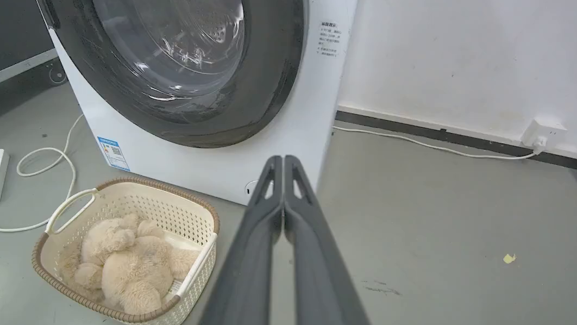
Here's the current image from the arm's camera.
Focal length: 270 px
Query: Locate a washing machine and estimate the distance from the camera (centimeters). (Use none if it's out of view.)
Result: <283, 133>, 50 centimetres
Query: Point to a cream laundry basket, then give the depth in centimeters. (Use none if it's out of view.)
Result: <158, 210>, 60 centimetres
Query: Which of point <298, 105> and point <320, 1> is the camera farther from?
Result: point <298, 105>
Query: From the viewpoint of this shot, is point <505, 180> under 40 centimetres away? Return a boolean.
Result: False
